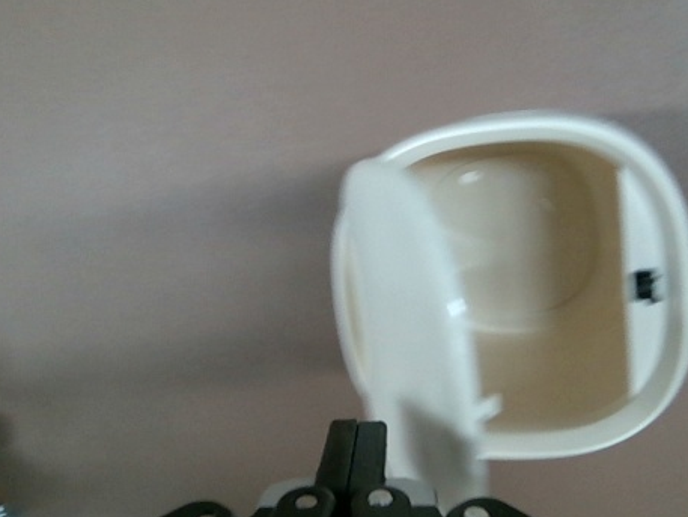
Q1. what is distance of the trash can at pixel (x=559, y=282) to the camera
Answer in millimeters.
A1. Its depth is about 329 millimeters.

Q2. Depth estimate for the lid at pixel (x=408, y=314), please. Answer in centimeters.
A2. About 17.9 centimeters.

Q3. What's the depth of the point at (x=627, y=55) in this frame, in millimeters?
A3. Roughly 298 millimeters from the viewpoint.

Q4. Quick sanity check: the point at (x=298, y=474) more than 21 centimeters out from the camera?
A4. Yes.

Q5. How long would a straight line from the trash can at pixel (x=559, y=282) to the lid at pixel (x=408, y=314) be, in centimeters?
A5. approx 18.4 centimeters

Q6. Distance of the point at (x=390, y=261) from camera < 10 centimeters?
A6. No.

